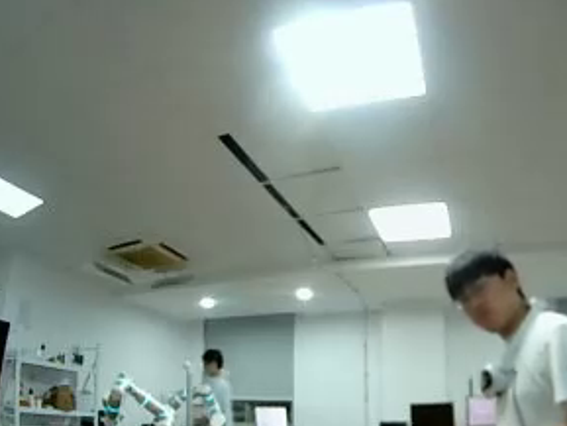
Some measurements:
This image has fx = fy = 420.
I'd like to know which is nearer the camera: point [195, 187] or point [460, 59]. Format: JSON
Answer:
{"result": "point [460, 59]"}
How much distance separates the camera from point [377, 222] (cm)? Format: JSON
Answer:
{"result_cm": 328}
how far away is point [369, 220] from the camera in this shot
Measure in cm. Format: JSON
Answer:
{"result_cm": 337}
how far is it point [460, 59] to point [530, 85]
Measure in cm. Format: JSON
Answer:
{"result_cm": 40}
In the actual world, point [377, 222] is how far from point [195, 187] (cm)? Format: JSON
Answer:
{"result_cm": 145}
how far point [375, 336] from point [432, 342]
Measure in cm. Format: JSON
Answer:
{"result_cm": 73}
